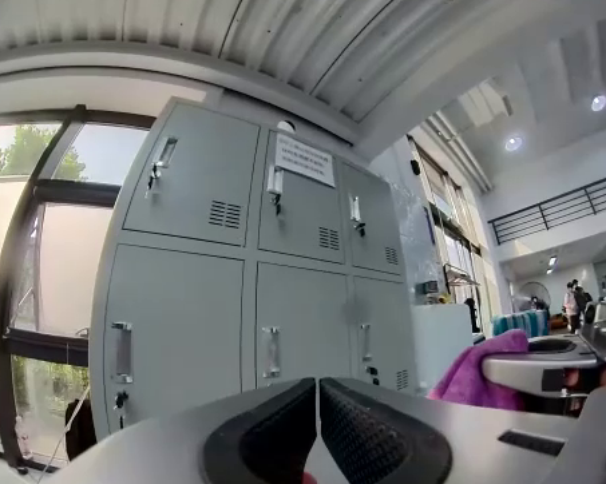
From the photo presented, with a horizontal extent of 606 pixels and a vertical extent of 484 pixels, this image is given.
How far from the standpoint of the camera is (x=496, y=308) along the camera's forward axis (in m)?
3.791

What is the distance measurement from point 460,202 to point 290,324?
6.389m

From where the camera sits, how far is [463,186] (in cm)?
529.7

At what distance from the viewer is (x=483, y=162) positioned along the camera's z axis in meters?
4.655

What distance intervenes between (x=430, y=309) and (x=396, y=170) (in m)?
1.912

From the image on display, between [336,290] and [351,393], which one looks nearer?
[351,393]

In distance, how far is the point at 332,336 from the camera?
0.469 metres

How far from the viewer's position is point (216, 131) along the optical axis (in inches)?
20.90

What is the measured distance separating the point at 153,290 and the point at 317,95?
1.825 meters

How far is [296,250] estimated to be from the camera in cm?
51.6

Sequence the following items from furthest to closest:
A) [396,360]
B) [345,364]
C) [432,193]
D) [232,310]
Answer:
1. [432,193]
2. [396,360]
3. [345,364]
4. [232,310]

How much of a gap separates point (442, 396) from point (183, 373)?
15.89 inches

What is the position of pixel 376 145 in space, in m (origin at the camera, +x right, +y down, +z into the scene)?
(0.636, -0.882, 1.705)

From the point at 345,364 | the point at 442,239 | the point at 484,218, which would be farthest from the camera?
the point at 484,218

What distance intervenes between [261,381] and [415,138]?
5.355 m

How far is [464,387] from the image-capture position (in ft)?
0.385

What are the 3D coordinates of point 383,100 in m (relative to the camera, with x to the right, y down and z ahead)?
(0.652, -1.226, 1.531)

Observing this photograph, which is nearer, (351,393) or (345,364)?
(351,393)

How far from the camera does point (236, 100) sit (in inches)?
50.35

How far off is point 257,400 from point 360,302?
53.8cm

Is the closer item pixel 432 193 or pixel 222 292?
pixel 222 292

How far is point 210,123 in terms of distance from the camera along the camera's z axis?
0.532 metres

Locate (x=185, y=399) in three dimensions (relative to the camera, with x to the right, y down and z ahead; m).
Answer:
(-0.222, 0.275, 0.270)
